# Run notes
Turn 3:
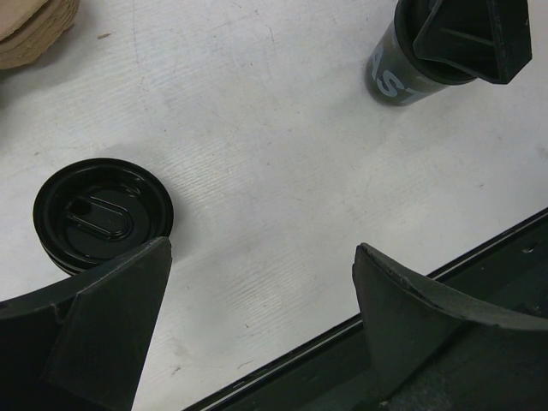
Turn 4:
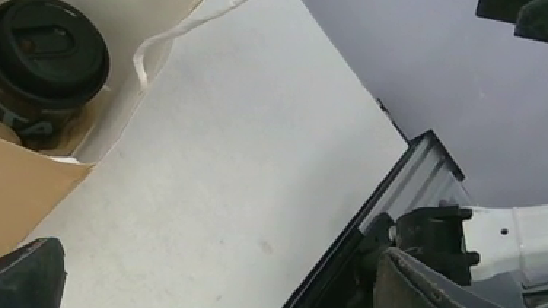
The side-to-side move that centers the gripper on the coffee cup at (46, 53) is 0.13 m left.
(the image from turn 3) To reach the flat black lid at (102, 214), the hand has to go left.
